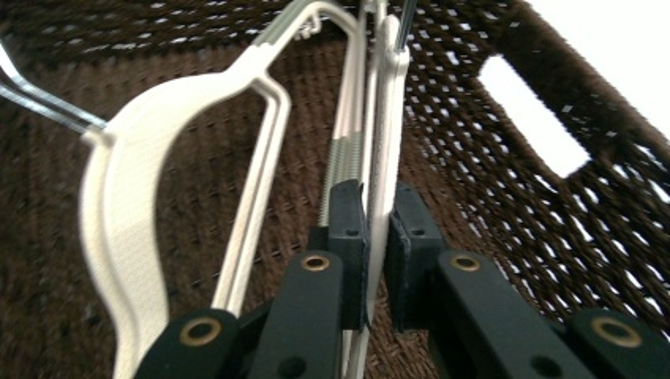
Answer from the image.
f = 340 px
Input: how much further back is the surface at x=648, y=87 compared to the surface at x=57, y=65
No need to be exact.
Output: About 6 in.
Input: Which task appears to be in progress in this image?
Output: The gripper appears to be picking up or putting down a hanger in a basket.
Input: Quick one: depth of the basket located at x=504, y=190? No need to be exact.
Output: About 8 in.
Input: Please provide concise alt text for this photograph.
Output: A dark gripper closes around a pale clothes hanger inside a brown woven basket.
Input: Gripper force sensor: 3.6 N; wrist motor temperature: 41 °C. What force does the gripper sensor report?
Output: The gripper sensor reports a force of 3.6 N.
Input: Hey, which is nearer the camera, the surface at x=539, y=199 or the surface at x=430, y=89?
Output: The surface at x=539, y=199.
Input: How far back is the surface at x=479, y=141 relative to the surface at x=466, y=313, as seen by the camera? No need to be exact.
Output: About 7 in.
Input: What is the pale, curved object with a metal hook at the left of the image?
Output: It is a clothes hanger.
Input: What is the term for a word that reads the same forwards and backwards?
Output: Such a word is called a palindrome.
